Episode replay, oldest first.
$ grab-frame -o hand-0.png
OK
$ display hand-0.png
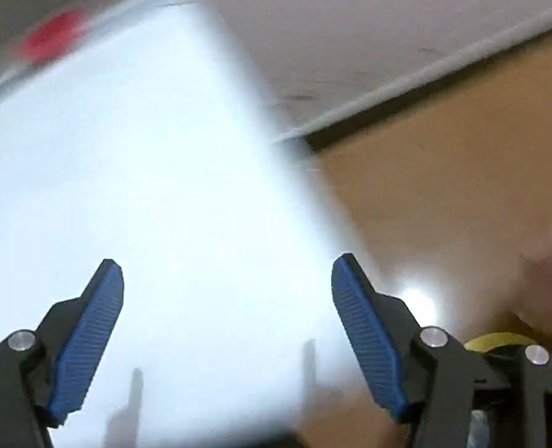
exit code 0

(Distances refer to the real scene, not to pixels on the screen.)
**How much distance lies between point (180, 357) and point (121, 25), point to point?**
13.8 inches

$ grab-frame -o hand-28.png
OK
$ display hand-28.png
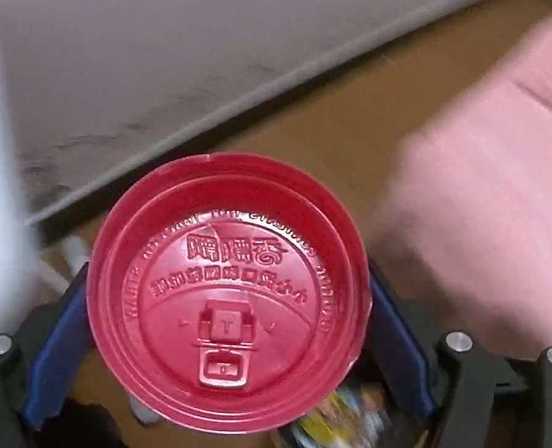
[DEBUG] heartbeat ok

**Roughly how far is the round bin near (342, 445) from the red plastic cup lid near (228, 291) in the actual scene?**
23.7 inches

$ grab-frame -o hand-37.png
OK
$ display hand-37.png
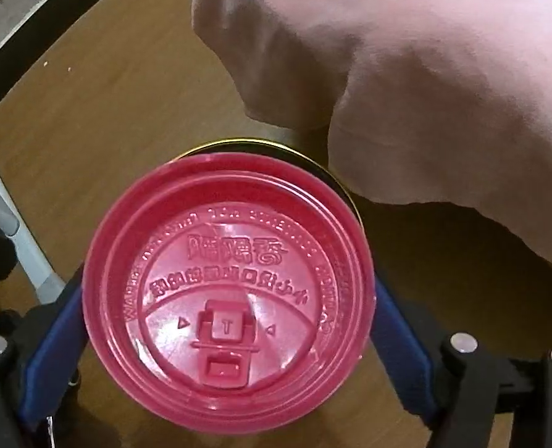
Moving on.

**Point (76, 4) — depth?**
26.8 inches

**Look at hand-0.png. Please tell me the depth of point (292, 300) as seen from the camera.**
6.7 inches

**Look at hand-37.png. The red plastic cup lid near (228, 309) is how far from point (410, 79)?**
6.4 inches

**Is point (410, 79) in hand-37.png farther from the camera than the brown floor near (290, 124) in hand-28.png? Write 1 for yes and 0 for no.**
0

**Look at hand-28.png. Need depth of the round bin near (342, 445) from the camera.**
22.2 inches

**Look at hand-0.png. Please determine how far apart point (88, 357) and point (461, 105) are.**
43.6 inches

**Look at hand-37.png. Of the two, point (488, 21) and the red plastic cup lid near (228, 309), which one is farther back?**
point (488, 21)

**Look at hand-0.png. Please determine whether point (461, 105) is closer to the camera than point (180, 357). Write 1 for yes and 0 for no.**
0

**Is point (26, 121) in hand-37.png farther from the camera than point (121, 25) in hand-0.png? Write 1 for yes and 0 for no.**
1

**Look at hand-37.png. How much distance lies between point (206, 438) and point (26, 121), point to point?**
28.4 inches

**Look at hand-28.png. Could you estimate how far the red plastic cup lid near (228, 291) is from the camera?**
4.2 inches

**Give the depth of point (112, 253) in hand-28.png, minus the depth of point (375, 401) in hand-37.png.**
-16.6 inches

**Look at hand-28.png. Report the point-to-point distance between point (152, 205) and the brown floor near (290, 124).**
39.7 inches

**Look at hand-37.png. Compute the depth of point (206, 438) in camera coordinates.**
21.2 inches

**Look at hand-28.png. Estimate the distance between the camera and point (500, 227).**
15.8 inches

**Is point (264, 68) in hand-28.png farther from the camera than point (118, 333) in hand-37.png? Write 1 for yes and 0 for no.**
1

